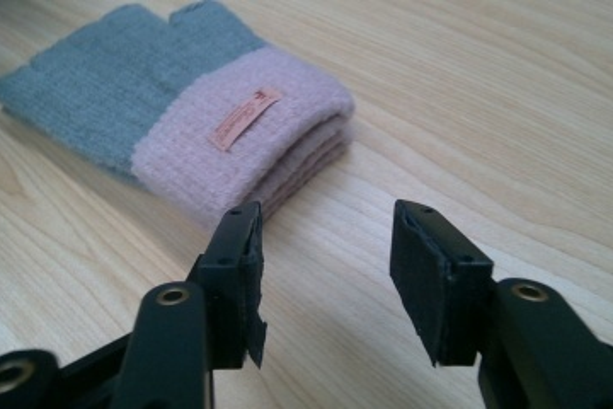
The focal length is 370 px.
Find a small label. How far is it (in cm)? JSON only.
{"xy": [242, 116], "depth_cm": 13.6}
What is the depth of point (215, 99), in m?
0.14
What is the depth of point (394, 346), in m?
0.14
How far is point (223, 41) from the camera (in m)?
0.18
